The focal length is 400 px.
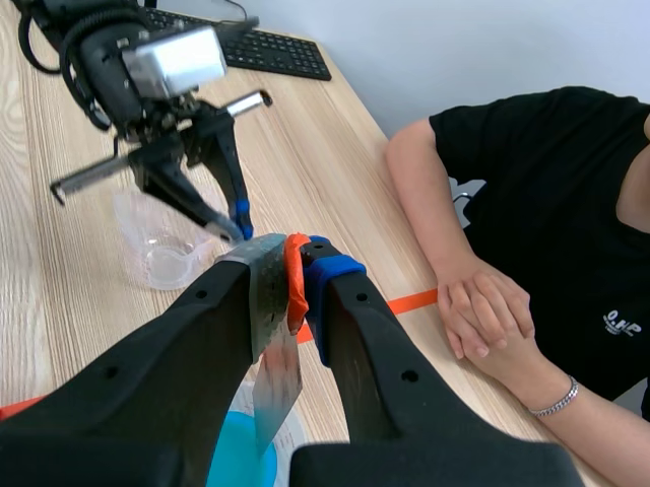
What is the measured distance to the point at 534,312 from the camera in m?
0.628

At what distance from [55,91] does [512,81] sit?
788mm

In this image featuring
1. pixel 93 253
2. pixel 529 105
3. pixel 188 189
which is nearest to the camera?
pixel 188 189

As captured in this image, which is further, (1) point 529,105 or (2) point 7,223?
(1) point 529,105

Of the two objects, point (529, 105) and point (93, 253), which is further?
point (529, 105)

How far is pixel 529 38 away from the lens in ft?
2.421

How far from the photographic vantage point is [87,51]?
24.6 centimetres

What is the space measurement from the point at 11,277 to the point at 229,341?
0.375 metres

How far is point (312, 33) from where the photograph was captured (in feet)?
2.880

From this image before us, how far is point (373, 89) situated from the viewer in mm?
915

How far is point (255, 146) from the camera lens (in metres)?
0.598

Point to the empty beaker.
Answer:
(163, 250)

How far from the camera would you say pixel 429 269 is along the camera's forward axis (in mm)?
586

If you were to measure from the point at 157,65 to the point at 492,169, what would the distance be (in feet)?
1.804

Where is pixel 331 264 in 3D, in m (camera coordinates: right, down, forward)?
(0.000, 0.006, 0.106)

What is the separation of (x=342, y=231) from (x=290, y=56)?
42.7 cm

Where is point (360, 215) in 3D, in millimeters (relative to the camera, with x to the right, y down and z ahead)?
(43, -38, 598)

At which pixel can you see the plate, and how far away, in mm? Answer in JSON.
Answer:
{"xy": [242, 453], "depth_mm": 326}

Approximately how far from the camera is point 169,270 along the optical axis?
16.52 inches
